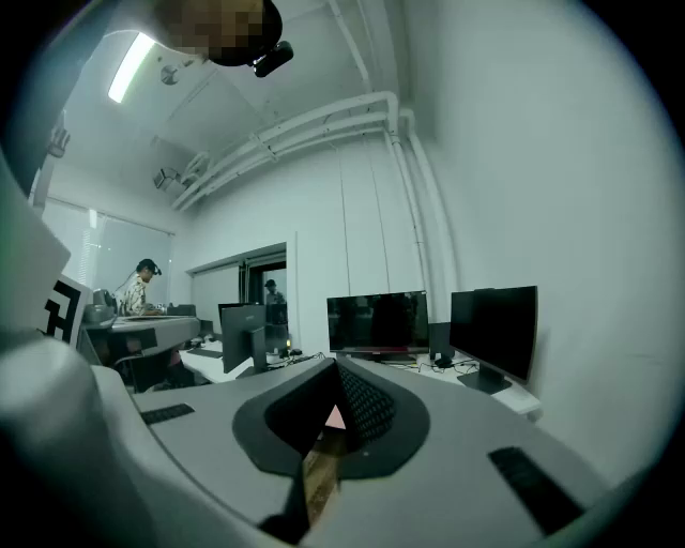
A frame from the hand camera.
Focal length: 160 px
1. From this vantage point, how far off is the spot at pixel [344, 326] in meters?
The spot at pixel [344, 326] lies at roughly 1.0m from the camera.
2. Is the spot at pixel [333, 222] nearer to the point the photo was taken from than the spot at pixel [226, 176]? (yes/no)
yes
3. How far back from the lens is the spot at pixel [396, 250] in meters?
The spot at pixel [396, 250] is at a depth of 1.2m.
4. Of the two, the spot at pixel [215, 311] and the spot at pixel [371, 187], which one is farther back?
Of the spot at pixel [215, 311] and the spot at pixel [371, 187], the one sitting further away is the spot at pixel [215, 311].
5. What's the distance from my viewpoint to the spot at pixel [267, 290] in meters?
In camera coordinates, the spot at pixel [267, 290] has a depth of 1.7m.
